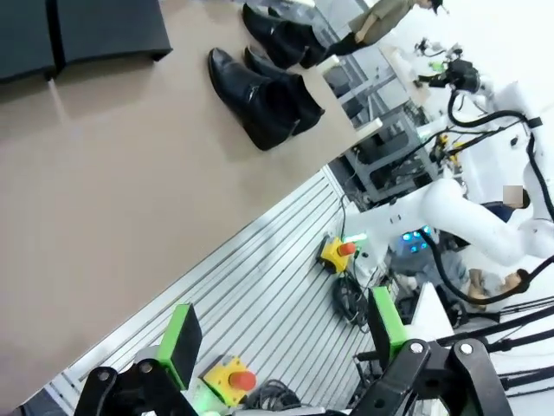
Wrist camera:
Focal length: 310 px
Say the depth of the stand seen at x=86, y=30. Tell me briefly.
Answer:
Roughly 0.366m from the viewpoint.
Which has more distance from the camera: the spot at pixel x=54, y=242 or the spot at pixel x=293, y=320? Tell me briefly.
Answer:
Looks like the spot at pixel x=293, y=320.
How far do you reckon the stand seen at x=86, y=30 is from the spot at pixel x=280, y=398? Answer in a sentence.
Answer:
My estimate is 0.809m.
